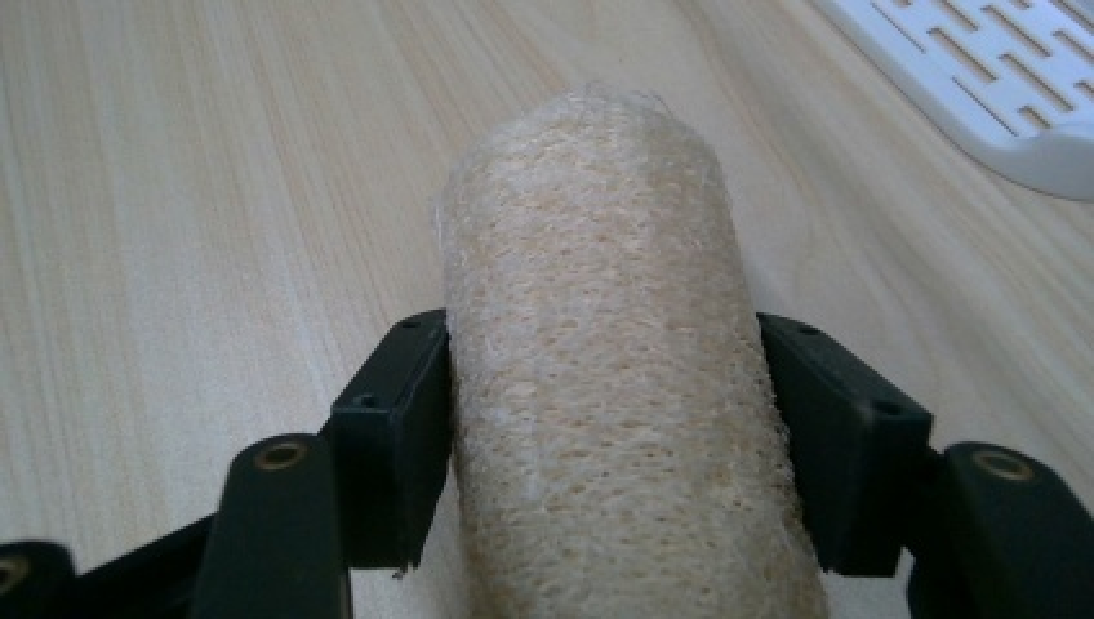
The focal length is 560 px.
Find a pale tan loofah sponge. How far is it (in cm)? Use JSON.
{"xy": [628, 501], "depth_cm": 6.3}
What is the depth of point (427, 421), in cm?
7.7
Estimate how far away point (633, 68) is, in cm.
15.1
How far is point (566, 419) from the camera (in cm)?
6.8
